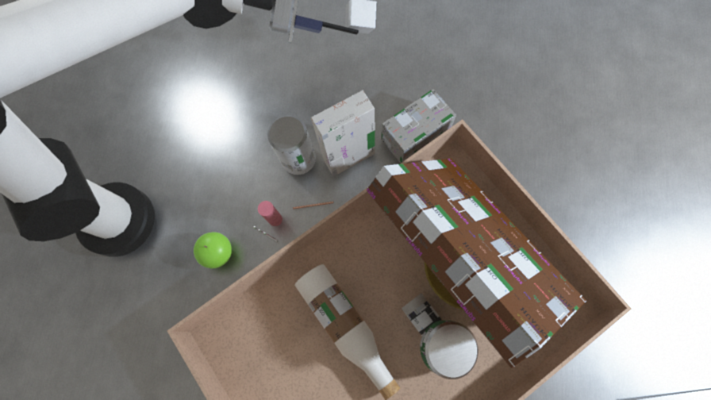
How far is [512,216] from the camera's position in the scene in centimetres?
81.8

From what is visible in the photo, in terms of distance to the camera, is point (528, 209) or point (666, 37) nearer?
point (528, 209)

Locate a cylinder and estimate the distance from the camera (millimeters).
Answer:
(270, 213), 762 millimeters

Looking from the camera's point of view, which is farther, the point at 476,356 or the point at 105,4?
the point at 476,356

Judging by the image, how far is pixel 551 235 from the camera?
76.5 centimetres

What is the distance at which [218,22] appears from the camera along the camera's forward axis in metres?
0.715

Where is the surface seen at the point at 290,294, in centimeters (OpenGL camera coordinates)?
(-11.4, -16.4, -79.7)

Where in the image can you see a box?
(477, 255)

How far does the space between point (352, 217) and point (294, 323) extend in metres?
0.211

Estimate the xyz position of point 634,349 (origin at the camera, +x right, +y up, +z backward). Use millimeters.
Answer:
(458, -246, -750)

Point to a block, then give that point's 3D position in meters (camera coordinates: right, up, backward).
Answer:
(361,15), at (0.010, 0.297, -0.735)

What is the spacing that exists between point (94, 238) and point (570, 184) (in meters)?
0.860

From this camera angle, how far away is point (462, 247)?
602 millimetres

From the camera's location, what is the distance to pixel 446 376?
684mm

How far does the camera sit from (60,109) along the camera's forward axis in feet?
3.028

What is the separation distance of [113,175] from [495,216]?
70.7 centimetres

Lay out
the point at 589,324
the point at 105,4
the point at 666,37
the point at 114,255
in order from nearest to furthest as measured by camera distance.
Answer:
the point at 105,4 → the point at 589,324 → the point at 114,255 → the point at 666,37

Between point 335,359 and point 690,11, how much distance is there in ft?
3.194

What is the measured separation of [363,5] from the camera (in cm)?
73.4

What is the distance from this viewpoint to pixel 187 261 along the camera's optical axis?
824 mm
